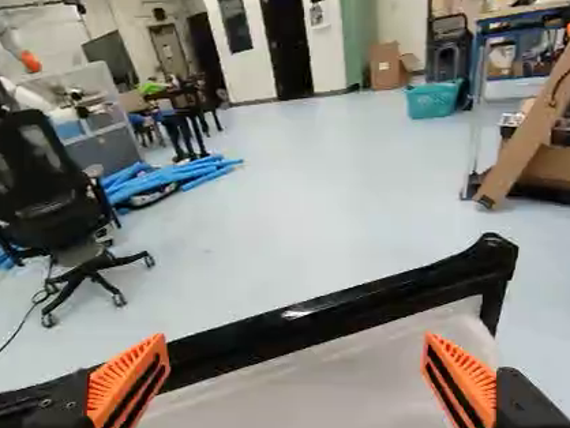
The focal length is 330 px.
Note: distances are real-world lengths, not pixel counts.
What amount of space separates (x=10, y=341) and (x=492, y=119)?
4204 millimetres

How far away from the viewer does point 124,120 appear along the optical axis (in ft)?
11.401

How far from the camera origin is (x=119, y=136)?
3.404 metres

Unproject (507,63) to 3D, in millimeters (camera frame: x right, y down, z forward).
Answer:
(2301, -1526, 3581)

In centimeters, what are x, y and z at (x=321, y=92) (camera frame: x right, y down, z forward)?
(71.6, -231.4, 681.9)

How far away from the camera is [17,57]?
3.021 metres

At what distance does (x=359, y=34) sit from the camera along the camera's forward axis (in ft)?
20.270

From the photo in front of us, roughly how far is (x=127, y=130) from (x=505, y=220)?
3373 millimetres

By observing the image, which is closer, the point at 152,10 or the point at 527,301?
the point at 527,301

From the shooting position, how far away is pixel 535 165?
1.790 m

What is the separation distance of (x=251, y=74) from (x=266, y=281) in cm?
669.4

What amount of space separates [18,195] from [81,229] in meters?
0.296

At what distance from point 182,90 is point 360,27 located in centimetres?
326.9

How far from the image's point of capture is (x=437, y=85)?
3691 millimetres

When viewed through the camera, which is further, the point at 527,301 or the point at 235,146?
the point at 235,146

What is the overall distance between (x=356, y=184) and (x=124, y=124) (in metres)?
2.415

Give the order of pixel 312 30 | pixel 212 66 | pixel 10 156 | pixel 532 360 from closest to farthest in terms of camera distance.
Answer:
pixel 532 360 < pixel 10 156 < pixel 312 30 < pixel 212 66

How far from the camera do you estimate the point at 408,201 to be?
2.140 meters

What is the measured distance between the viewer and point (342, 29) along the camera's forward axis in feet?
19.961

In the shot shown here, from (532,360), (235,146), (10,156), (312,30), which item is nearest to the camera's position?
(532,360)

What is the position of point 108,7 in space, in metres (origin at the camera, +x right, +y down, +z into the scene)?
(-3.919, -4.517, 8.127)

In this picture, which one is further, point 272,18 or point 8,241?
point 272,18

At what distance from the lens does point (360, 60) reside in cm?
644.9
